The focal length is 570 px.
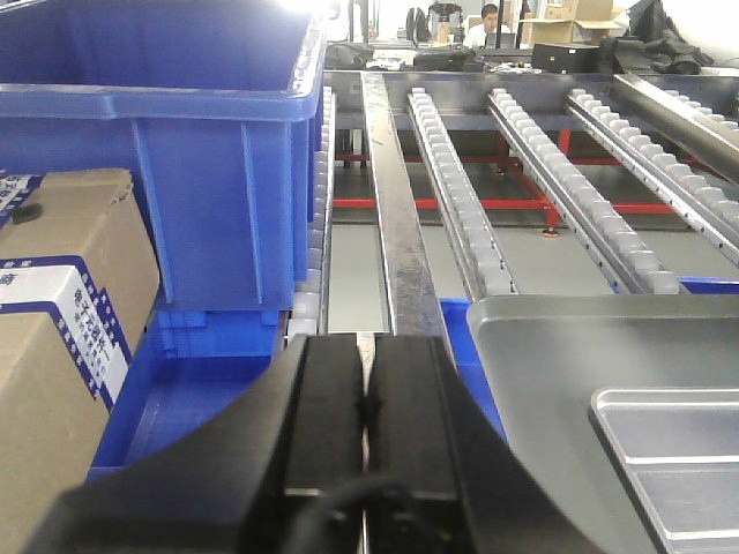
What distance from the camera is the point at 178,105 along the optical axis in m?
0.332

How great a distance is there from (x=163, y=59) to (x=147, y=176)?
1.510ft

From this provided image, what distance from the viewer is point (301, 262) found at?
0.420 meters

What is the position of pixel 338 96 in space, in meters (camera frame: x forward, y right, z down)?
(1.056, -0.032, -0.287)

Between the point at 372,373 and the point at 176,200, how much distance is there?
0.969 feet

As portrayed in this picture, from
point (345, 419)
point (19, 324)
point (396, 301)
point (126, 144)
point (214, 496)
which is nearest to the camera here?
point (214, 496)

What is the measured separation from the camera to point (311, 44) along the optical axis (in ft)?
1.552

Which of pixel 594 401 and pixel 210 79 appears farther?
pixel 210 79

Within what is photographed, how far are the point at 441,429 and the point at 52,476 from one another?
24.9 centimetres

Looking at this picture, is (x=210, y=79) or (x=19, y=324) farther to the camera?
(x=210, y=79)

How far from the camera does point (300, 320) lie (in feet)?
1.514

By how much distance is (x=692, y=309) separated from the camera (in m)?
0.454

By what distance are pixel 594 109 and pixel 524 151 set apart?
0.859 feet

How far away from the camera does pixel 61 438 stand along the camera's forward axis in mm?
274

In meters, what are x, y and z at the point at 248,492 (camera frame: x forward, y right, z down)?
(0.063, -0.012, 0.027)

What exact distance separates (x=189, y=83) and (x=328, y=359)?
71.7 centimetres

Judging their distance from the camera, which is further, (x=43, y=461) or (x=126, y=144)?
(x=126, y=144)

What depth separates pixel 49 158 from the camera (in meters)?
0.348

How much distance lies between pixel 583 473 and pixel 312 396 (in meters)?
0.280

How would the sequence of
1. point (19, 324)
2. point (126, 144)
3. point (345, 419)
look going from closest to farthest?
point (345, 419)
point (19, 324)
point (126, 144)

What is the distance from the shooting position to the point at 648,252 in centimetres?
55.9

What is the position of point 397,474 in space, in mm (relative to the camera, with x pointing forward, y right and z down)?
(75, 5, 29)

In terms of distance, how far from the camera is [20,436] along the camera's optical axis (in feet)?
0.798
